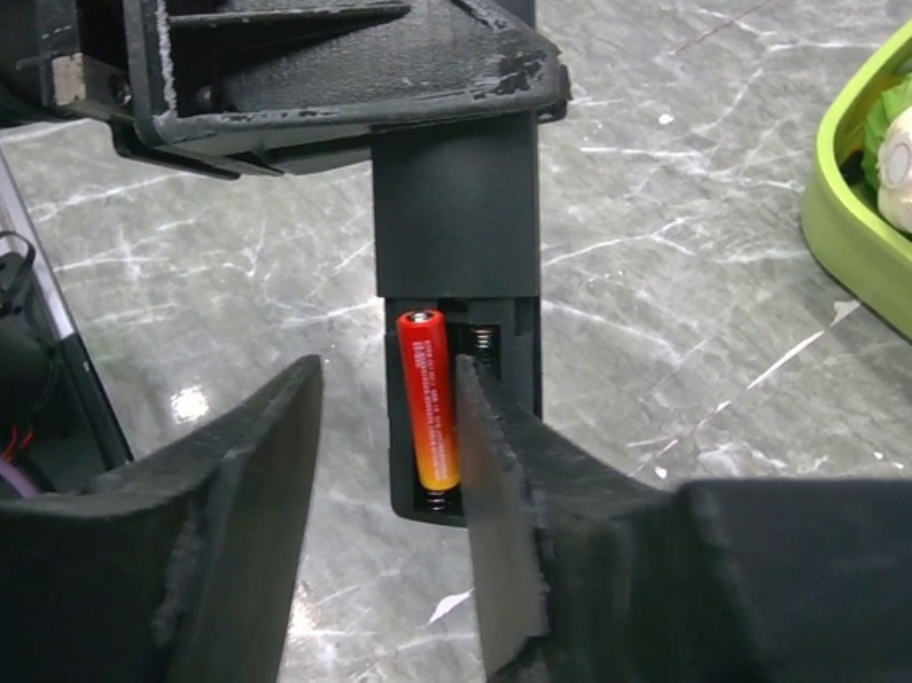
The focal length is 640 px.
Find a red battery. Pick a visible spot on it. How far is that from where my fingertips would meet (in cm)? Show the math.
Where the fingertips would meet: pixel (386, 372), depth ≈ 14.9 cm
Red battery: pixel (420, 328), depth ≈ 13.9 cm
Forward = object depth - fingertip depth = 13.9 - 14.9 = -1.0 cm
Right of the fingertips ≈ 0.8 cm
Down from the fingertips ≈ -1.1 cm
Total distance = √(forward² + right² + down²) = √((-1.0)² + 0.8² + (-1.1)²) = 1.7 cm
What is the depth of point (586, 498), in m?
0.070
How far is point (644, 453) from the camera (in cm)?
36.2
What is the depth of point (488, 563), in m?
0.087
